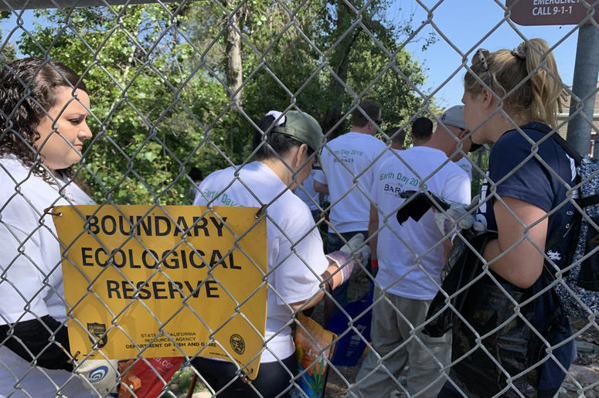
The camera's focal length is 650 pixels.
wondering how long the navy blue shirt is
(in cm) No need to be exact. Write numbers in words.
sixty-nine centimetres
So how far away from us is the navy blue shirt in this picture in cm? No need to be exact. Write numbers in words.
one hundred sixty-seven centimetres
